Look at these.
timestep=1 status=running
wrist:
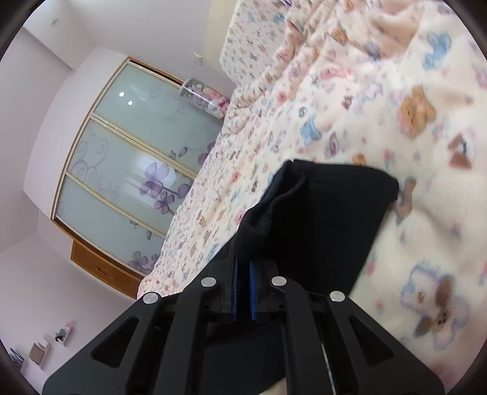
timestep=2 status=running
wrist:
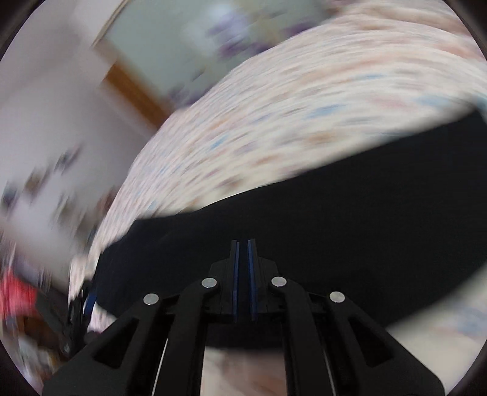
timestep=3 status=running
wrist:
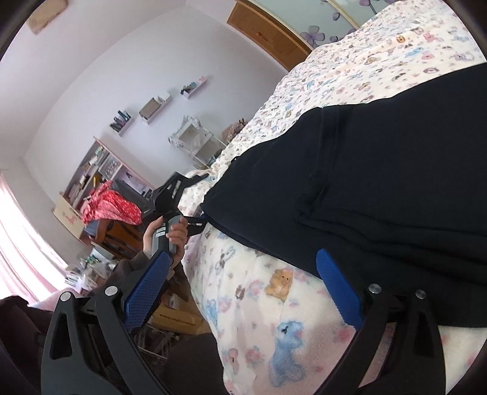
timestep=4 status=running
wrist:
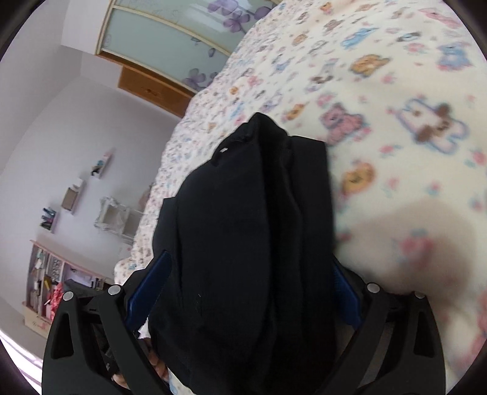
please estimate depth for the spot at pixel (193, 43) Around 59.8 in.
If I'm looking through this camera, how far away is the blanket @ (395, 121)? Its depth is about 2.9 in.
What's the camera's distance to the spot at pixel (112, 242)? That's 76.6 in.
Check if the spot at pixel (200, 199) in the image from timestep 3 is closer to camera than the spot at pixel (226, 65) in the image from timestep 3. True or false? true
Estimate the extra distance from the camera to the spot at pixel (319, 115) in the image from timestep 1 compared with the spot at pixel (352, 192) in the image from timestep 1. Around 3.1 in, I think.
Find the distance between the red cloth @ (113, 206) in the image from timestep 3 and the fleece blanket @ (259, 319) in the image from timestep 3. It's about 53.0 in.
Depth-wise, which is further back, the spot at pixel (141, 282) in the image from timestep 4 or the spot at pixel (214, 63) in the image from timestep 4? The more distant is the spot at pixel (214, 63) in the image from timestep 4.
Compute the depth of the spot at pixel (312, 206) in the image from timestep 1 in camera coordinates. 5.8 in.
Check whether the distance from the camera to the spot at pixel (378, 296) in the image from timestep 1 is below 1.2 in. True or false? false
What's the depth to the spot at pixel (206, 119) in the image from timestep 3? 94.6 in, roughly.
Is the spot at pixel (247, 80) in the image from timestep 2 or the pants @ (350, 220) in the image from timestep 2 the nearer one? The pants @ (350, 220) in the image from timestep 2, by the look of it.
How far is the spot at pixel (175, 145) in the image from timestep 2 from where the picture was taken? I'd estimate 27.6 in.
